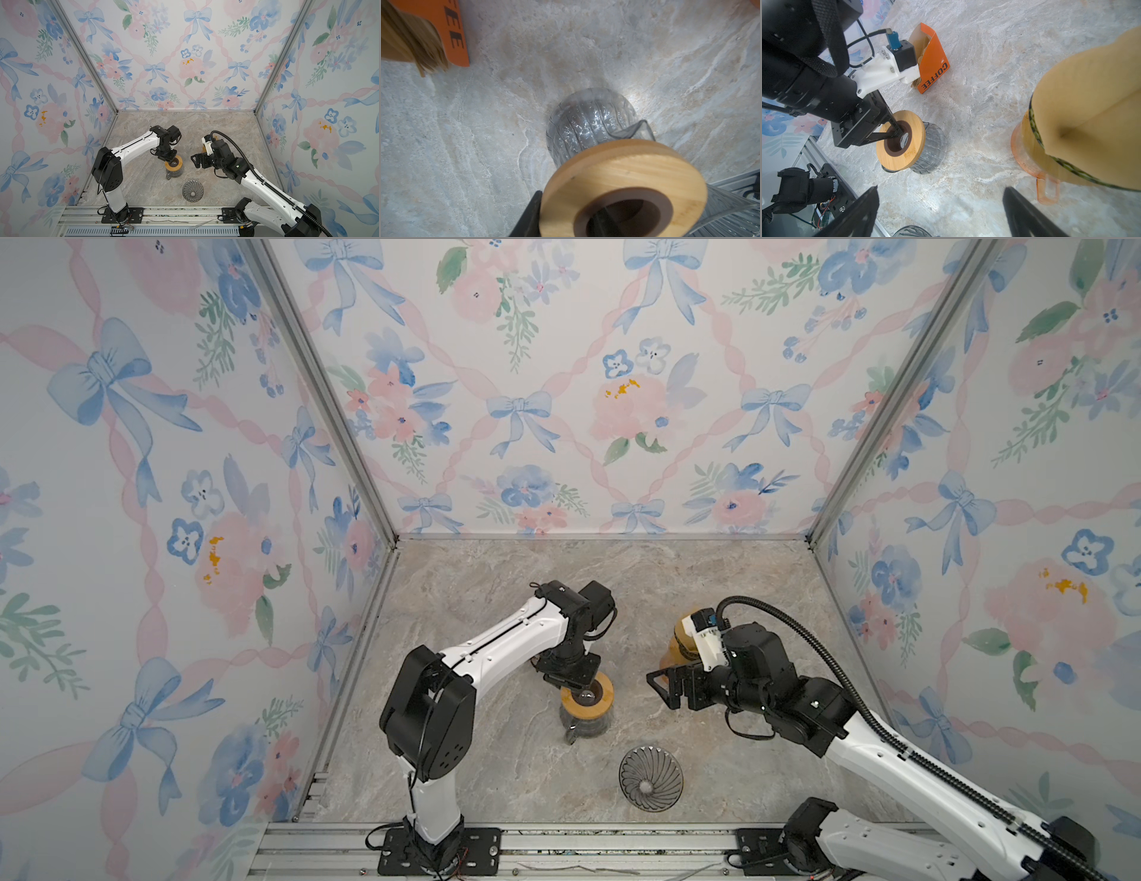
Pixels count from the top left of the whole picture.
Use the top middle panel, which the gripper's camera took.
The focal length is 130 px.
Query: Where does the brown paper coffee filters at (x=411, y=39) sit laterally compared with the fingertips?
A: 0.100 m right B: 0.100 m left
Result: B
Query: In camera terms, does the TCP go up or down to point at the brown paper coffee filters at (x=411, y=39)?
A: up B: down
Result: A
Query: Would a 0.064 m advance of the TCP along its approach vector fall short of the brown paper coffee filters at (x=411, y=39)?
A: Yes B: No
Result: B
